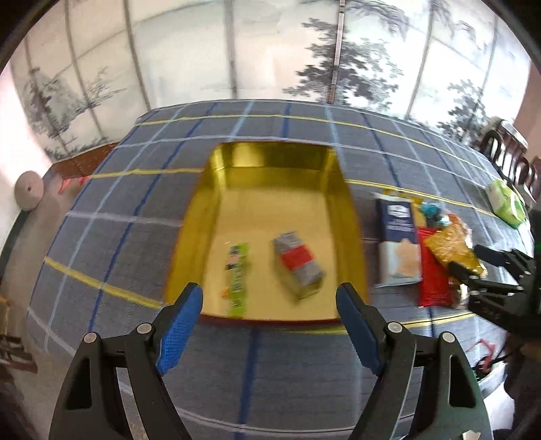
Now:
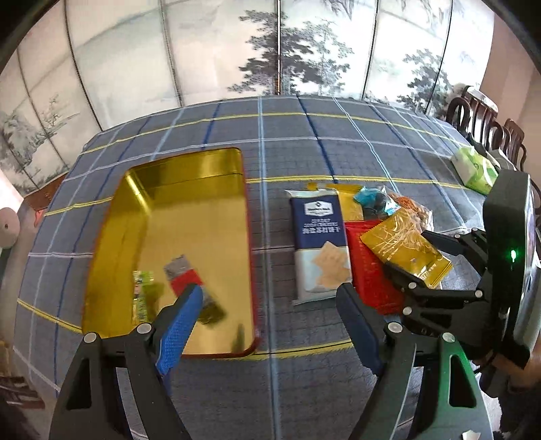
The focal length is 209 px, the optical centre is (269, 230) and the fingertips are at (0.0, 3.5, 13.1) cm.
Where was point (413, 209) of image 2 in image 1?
[459, 225]
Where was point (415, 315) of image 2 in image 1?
[481, 296]
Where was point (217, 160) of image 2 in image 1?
[315, 154]
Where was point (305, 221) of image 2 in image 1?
[389, 219]
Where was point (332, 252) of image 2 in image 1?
[409, 247]
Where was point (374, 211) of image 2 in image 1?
[431, 221]
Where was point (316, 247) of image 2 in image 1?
[397, 242]
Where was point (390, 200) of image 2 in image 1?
[445, 214]
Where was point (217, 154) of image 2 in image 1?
[315, 149]
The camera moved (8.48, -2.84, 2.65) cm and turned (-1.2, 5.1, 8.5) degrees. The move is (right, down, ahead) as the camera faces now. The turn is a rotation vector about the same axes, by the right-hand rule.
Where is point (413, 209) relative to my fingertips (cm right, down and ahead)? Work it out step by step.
Same point in image 1: (459, 225)
Lens distortion: too large to triangulate
Depth by eye ≈ 22.6 cm
Right of the camera ≈ 18.8 cm
Down from the camera ≈ -2.7 cm
Offset = (right, down, depth) - fingertips = (18.8, -2.7, 22.6) - (0.0, 3.5, 13.1) = (18.8, -6.2, 9.5) cm
Is that point where the fingertips would close? no
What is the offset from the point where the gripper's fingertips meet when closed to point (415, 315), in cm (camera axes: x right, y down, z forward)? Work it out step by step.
Same point in image 1: (481, 296)
Lens distortion: too large to triangulate
Depth by eye ≈ 11.3 cm
Right of the camera ≈ 10.4 cm
Down from the camera ≈ 6.1 cm
Offset = (right, down, depth) - fingertips = (10.4, 6.1, 11.3) - (0.0, 3.5, 13.1) = (10.4, 2.6, -1.8) cm
Is that point where the fingertips would close? no
